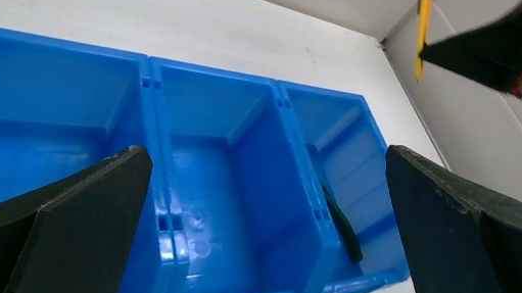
Which way must you shift to be aligned with the tray near x=218, y=197: left or right?
Left.
Depth of the tray near x=218, y=197 from the viewer? Roughly is fine.
Around 46 centimeters.
